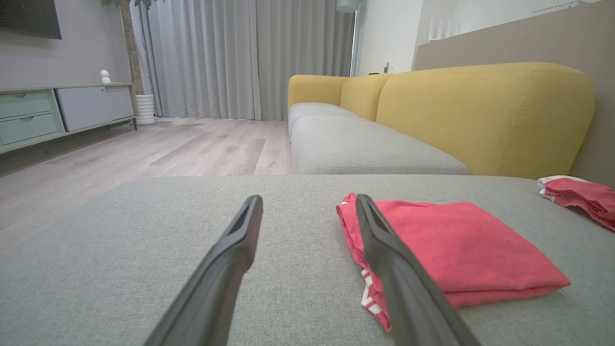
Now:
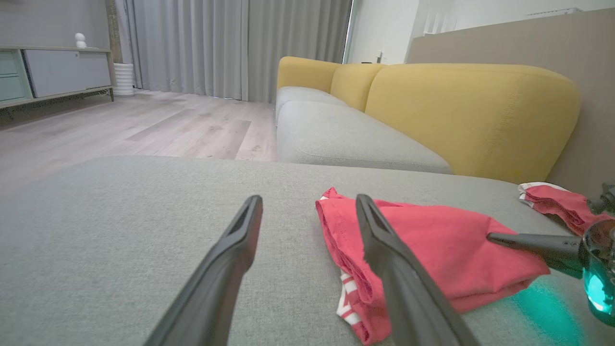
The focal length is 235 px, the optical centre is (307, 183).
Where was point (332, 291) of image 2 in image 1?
[360, 286]
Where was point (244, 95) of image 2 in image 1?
[257, 115]
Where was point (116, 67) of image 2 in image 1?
[138, 98]
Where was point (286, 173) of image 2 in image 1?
[306, 184]
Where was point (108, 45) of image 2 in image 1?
[130, 79]
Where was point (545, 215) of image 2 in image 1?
[567, 208]
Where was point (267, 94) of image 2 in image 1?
[279, 112]
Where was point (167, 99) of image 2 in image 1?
[185, 124]
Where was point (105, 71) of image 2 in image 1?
[128, 102]
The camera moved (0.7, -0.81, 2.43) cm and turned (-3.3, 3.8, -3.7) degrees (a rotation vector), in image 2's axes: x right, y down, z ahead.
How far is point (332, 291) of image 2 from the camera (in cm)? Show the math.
Match in image 1: (360, 286)
Lens distortion: small
With the camera's turn undone = (360, 286) rotated by (3.3, -3.8, 3.7) degrees = (337, 272)
Disparity in y = 272 - 291 = -19 px
Pixels from centre = 272 - 183 = 89 px
Depth = (focal length · move down - pixels from centre · move ahead) / disparity = (235 · (-0.81) - 89 · 2.43) / (-19) = (-190.35 - 216.27) / (-19) = -406.62 / (-19) = 21.4 cm
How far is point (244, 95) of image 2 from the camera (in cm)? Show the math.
Match in image 1: (257, 115)
Lens distortion: small
With the camera's turn undone = (257, 115) rotated by (3.3, -3.8, 3.7) degrees = (244, 95)
Disparity in x = 244 - 244 = 0 px, too small to triangulate
Depth ≈ 348.2 cm
